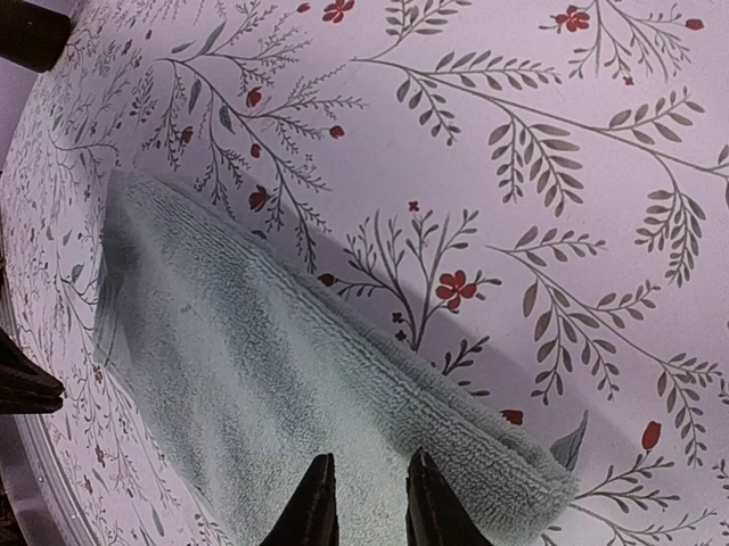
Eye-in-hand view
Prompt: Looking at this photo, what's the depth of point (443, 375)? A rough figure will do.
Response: 127 millimeters

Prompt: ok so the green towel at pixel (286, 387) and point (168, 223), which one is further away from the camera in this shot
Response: point (168, 223)

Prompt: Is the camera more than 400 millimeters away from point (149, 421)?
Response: no

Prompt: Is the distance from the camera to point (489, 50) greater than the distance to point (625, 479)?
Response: yes

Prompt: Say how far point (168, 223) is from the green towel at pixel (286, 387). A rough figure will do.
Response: 106 millimeters

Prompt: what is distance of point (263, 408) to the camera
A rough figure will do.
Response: 154 millimeters

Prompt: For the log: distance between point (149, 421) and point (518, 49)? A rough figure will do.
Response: 266 millimeters

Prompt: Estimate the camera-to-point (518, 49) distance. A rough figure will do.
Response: 121 millimeters

